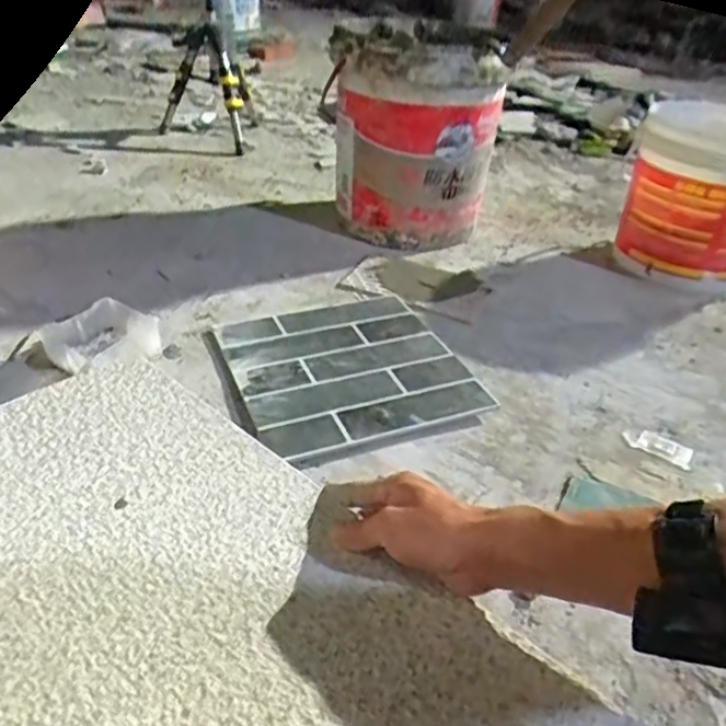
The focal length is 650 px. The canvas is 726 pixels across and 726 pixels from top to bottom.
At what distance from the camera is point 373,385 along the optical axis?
0.816 m

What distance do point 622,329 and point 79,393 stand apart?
763 millimetres

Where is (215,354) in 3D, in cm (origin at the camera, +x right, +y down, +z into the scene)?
(-19.8, -1.2, 86.7)

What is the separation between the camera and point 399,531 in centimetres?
46.5

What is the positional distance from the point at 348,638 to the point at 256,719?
8.0 centimetres

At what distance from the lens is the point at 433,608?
0.468 m

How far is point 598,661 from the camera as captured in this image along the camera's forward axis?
54.4 cm

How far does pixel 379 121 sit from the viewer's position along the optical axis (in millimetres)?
1075

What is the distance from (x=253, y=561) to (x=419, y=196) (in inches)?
31.40

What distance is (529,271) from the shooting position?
1.138 metres

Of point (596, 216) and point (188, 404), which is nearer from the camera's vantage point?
point (188, 404)

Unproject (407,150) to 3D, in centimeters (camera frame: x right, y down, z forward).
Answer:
(7.7, -36.4, 110.6)

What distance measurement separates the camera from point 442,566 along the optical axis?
1.508 feet

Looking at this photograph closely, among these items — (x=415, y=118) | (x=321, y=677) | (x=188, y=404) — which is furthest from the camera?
(x=415, y=118)

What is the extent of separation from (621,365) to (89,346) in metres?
0.731

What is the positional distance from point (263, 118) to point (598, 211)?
0.972m

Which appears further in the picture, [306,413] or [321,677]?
[306,413]

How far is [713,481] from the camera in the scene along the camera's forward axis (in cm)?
73.1

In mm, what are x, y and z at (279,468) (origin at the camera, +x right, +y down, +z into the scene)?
(-74, 94, 576)

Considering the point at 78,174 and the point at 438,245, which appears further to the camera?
the point at 78,174

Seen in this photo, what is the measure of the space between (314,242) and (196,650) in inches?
34.09

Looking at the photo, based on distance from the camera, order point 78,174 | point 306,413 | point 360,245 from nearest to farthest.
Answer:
point 306,413, point 360,245, point 78,174

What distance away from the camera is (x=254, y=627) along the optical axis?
1.450ft
